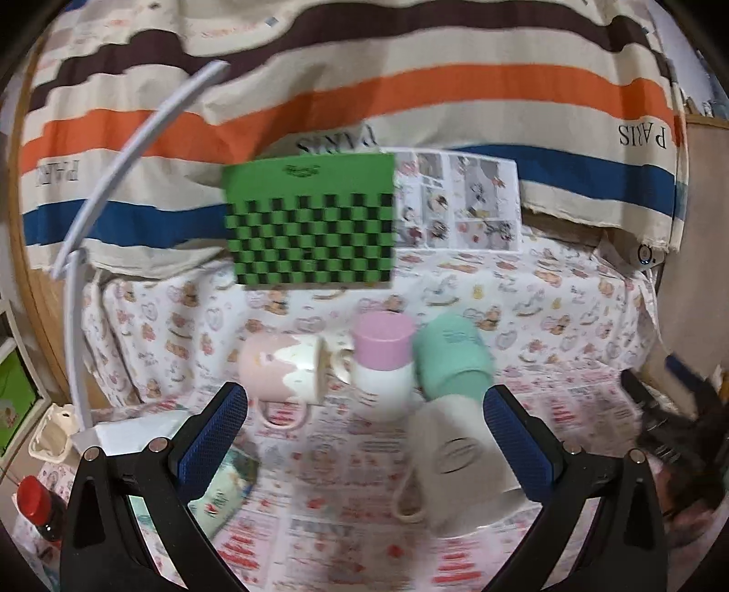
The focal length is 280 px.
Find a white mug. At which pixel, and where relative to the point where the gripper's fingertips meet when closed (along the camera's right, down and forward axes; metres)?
(460, 465), offset (0.069, 0.079, 0.036)

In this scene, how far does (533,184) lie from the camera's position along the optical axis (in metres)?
0.366

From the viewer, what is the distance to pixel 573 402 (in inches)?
11.51

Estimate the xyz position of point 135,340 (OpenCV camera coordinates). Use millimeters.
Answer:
(-367, 58, 339)

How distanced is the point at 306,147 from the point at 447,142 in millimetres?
214

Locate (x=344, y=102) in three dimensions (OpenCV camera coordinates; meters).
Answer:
(-0.025, -0.268, 0.303)

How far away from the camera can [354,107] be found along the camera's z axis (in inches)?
12.63

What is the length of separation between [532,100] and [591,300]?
0.317 metres

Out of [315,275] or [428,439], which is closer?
[428,439]

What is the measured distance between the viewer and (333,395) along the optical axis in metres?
0.340

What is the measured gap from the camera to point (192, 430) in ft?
0.232

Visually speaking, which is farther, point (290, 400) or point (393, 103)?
point (393, 103)

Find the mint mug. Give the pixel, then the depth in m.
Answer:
(451, 360), 0.278 m

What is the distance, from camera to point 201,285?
31.9 centimetres

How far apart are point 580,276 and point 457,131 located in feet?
0.947

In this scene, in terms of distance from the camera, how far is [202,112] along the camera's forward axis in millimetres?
255

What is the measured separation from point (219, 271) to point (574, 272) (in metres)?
0.505

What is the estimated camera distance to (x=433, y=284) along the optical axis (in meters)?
0.318

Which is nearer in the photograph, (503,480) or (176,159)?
(503,480)
